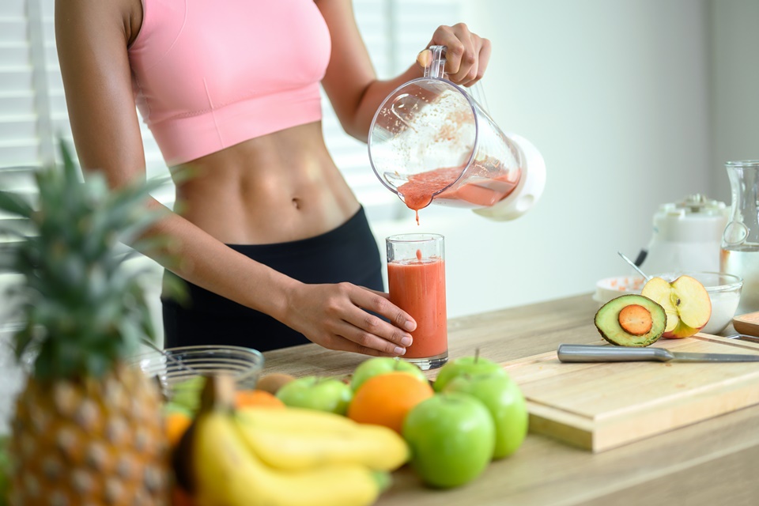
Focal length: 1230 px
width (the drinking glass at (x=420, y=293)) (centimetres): 5.9
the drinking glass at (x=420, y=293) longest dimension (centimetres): 14.7
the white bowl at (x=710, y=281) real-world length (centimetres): 16.8
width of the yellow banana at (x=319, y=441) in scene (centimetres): 3.6
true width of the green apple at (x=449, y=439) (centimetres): 7.6
